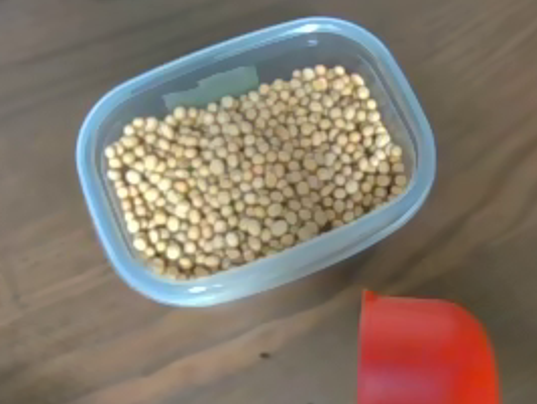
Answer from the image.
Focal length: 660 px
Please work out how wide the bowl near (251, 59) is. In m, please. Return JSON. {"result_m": 0.158}
